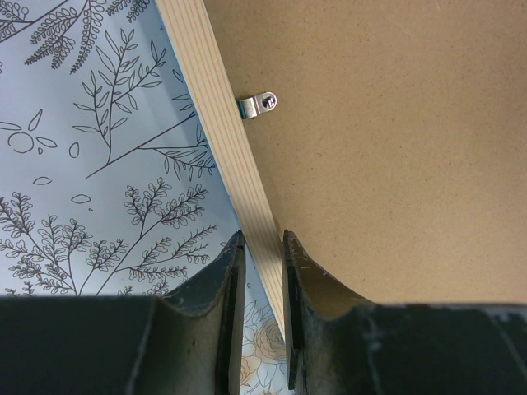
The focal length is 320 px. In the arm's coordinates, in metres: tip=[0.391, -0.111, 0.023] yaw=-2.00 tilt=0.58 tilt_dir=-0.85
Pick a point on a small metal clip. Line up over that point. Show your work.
Small metal clip: at (253, 106)
Going straight down, the gripper lands at: (264, 240)
Offset right in the image ≈ -0.004 m
Offset up in the image ≈ 0.060 m
Image right, in the arm's axes = (cos(yaw), sin(yaw)) = (cos(-2.00), sin(-2.00)) = (-0.416, -0.909)
Image up, in the arm's axes = (-sin(yaw), cos(yaw)) = (0.909, -0.416)
Move = offset right × image right + offset up × image up = -0.004 × (-0.416, -0.909) + 0.060 × (0.909, -0.416) = (0.056, -0.021) m
Goal = tip + move = (0.391, -0.111) + (0.056, -0.021) = (0.447, -0.132) m
Distance to move = √(0.056² + (-0.021)²) = 0.060 m
Lined up already (within 0.02 m)? 0.060 ≥ 0.02, so no
